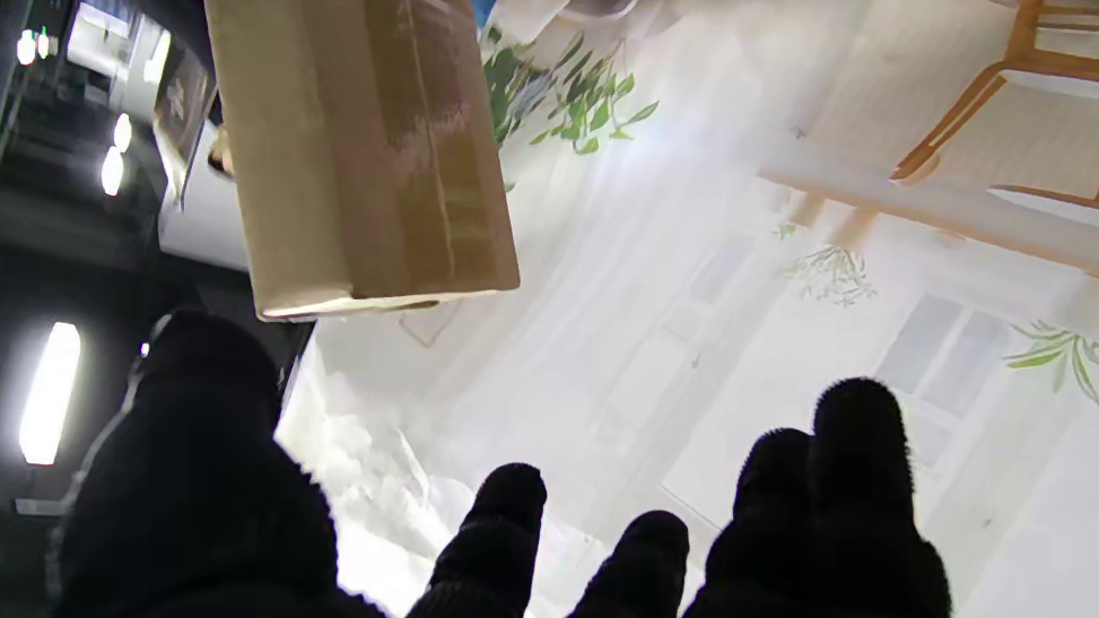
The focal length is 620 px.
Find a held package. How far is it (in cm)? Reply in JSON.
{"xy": [356, 98], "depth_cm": 18.2}
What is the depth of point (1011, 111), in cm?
60.7
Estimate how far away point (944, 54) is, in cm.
65.3
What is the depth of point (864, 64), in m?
0.69
